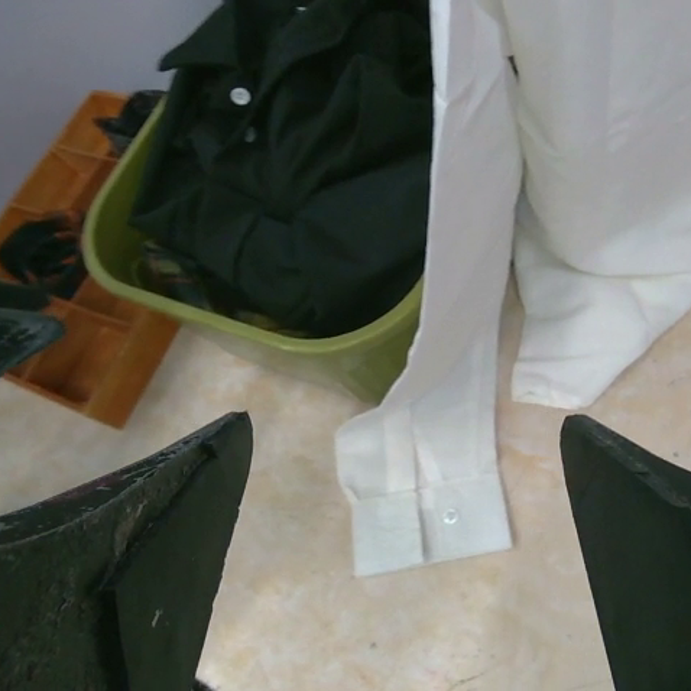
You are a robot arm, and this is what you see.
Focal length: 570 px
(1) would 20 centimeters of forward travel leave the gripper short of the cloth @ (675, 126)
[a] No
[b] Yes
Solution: b
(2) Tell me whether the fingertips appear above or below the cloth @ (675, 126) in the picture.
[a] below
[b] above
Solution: a
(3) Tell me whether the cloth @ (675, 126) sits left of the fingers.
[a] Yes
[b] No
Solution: b
